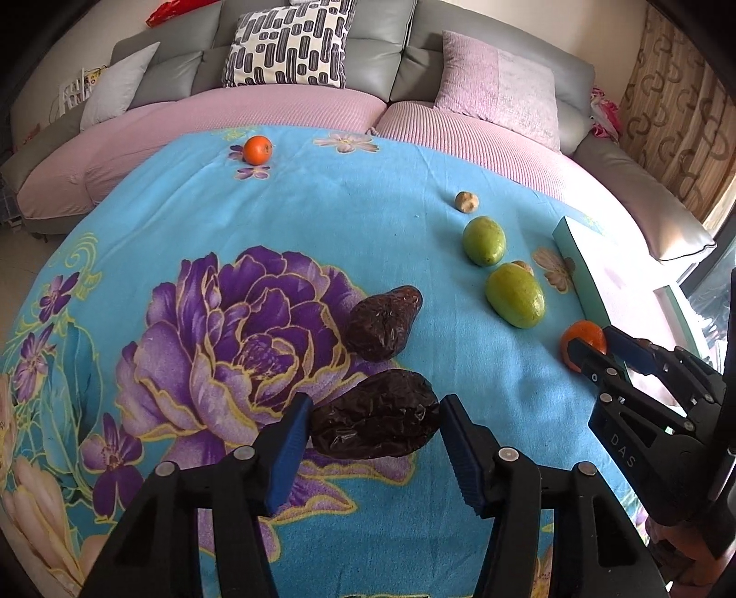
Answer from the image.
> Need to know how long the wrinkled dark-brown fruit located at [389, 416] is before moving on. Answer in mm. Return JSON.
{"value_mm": 52}
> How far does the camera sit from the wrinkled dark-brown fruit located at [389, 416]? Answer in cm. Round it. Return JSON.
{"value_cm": 10}
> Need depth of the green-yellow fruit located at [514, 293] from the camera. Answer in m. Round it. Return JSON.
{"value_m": 0.18}
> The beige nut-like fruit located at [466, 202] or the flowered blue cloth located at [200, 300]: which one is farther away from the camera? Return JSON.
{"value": "beige nut-like fruit"}
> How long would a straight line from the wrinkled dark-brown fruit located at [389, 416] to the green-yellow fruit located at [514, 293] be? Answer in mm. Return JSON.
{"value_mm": 128}
